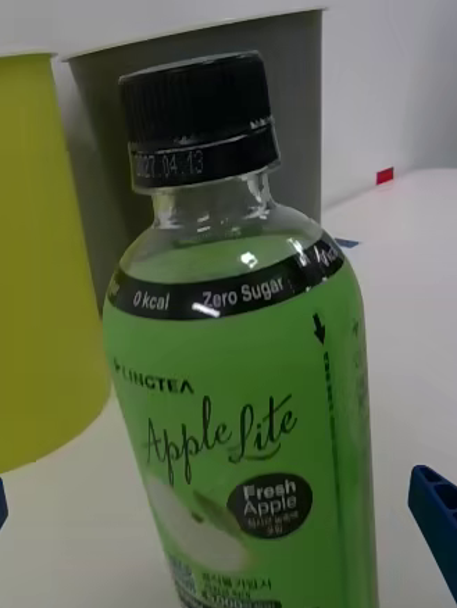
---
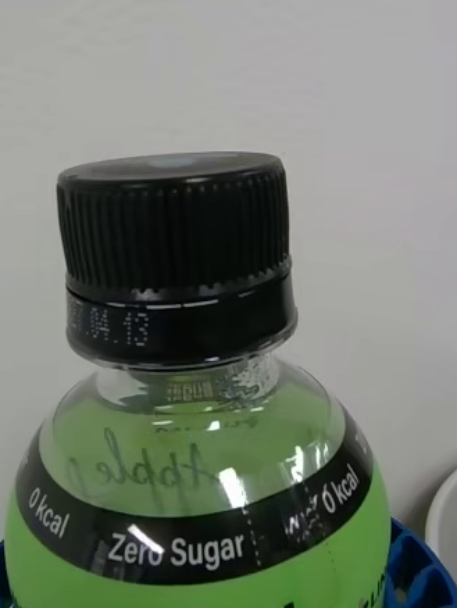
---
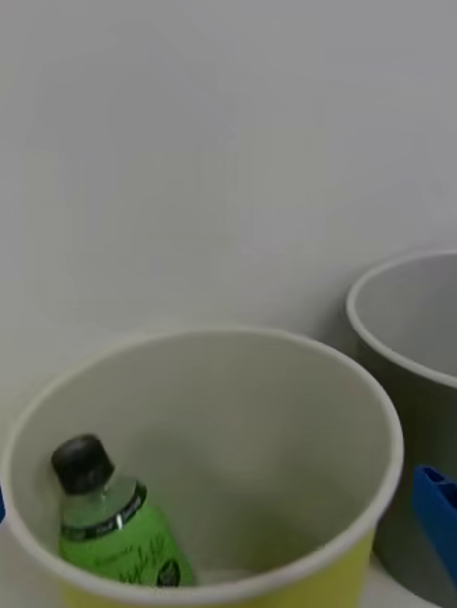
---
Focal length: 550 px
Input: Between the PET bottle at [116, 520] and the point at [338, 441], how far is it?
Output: They're about 14.3 cm apart.
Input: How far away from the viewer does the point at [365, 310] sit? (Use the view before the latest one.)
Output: Close to 26.3 cm.
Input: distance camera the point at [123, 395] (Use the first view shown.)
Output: 12.3 cm from the camera.
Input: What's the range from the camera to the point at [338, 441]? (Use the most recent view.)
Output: 34.0 cm from the camera.
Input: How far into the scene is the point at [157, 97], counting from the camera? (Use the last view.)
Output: Maybe 32.4 cm.
